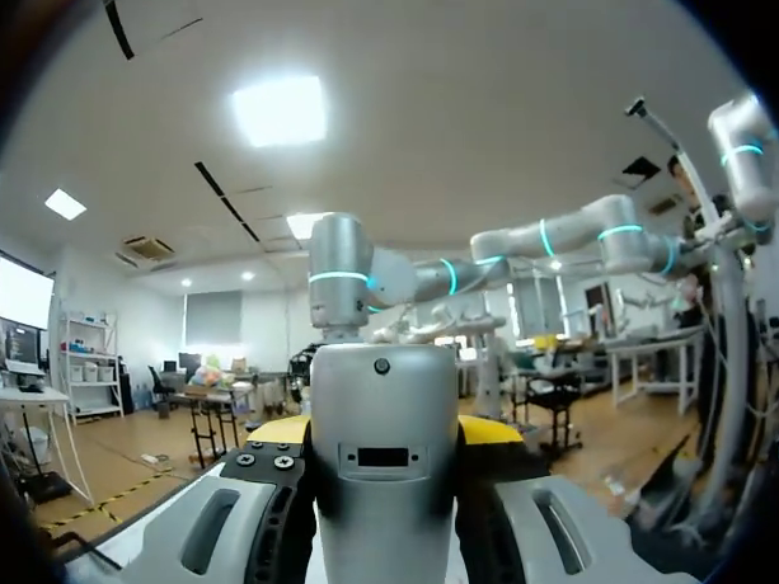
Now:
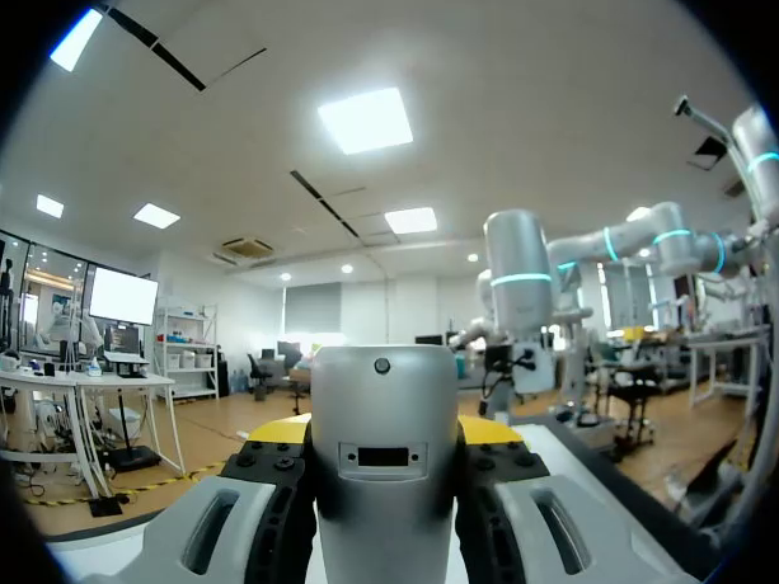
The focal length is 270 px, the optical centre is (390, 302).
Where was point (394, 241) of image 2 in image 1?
[295, 248]
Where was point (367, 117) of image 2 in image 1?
[282, 107]
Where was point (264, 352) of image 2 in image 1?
[166, 364]
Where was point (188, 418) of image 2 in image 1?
[95, 439]
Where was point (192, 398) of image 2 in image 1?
[97, 415]
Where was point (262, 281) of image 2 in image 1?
[163, 286]
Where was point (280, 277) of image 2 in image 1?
[181, 282]
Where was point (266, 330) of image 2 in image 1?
[167, 341]
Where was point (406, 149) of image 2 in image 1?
[315, 147]
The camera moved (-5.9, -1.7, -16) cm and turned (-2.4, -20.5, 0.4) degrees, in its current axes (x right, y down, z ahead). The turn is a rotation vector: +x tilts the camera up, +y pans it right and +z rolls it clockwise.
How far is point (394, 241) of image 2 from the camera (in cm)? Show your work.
Match in image 1: (295, 248)
Lens distortion: small
Corrected for the turn = (295, 248) rotated by (2.4, 20.5, -0.4) degrees = (395, 240)
Shift in x = 395 - 394 = 1 px, too small to triangulate
Estimated depth ≈ 417.1 cm
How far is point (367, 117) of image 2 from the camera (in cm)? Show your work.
Match in image 1: (282, 107)
Lens distortion: too large to triangulate
Estimated depth ≈ 161.7 cm
